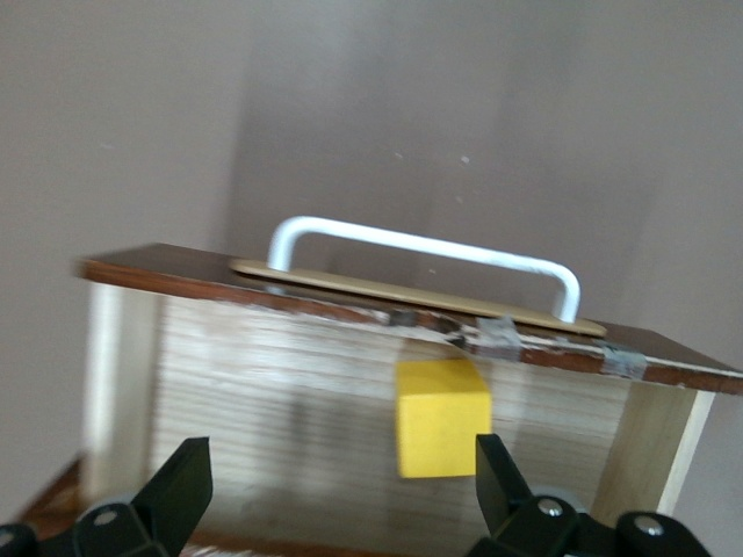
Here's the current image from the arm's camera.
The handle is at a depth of 9.0 in.
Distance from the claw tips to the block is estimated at 3.1 in.
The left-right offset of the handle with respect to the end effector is 1.4 in to the right.
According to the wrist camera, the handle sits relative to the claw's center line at 2.6 in up.
